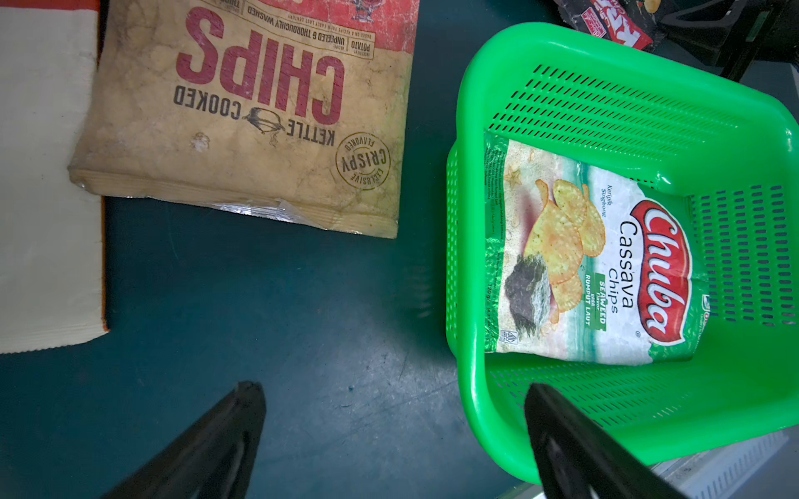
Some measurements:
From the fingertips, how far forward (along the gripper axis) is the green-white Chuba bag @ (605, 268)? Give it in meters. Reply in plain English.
For the fingertips to be even with the green-white Chuba bag @ (605, 268), the arm must advance 0.173 m.

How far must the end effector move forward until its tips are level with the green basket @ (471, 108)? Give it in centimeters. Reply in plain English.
The gripper's remaining advance to be level with the green basket @ (471, 108) is 11.2 cm.

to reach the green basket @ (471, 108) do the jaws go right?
Yes.

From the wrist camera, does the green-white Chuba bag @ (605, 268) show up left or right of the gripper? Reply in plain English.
To bring the tool in line with the green-white Chuba bag @ (605, 268), nudge it right.

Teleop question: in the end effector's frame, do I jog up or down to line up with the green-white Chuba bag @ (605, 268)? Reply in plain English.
In the gripper's own frame, pointing straight at the green-white Chuba bag @ (605, 268) requires the gripper to move down.

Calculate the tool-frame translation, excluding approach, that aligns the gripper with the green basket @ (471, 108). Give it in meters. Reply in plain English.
The in-plane displacement from the gripper axis to the green basket @ (471, 108) amounts to 0.043 m right and 0.080 m up.

